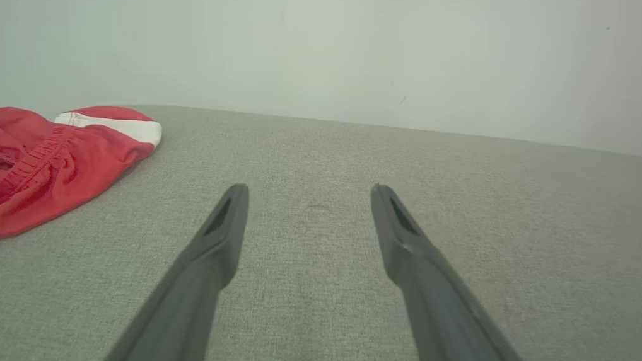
how much further is point (365, 121) than point (42, 135) from the cam
39.1cm
distance from camera to point (605, 87)?
68.9cm
Estimate the true distance between point (398, 245) and point (42, 135).
38.9cm
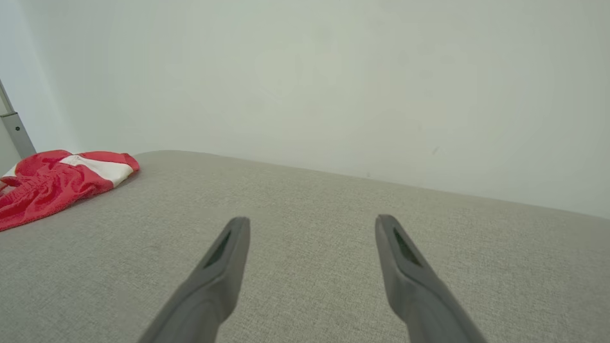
how much further is point (285, 212) than point (522, 257) from the cam
9.4cm
distance from camera to point (540, 334)?
19.0cm
Estimate the true distance between point (522, 257) and point (540, 334).
9.0cm
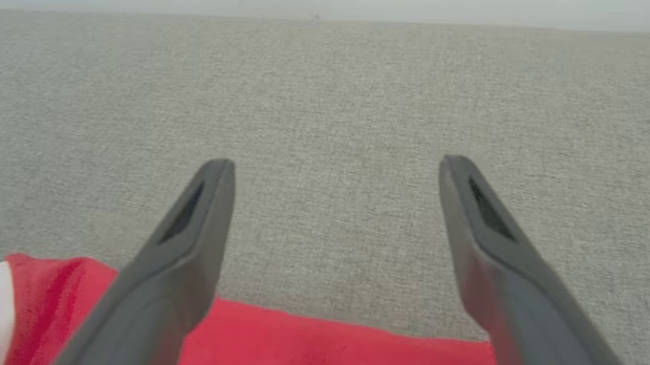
distance from camera to point (504, 180)?
27.3cm
Estimate the true distance between point (264, 175) and point (504, 180).
13.3cm
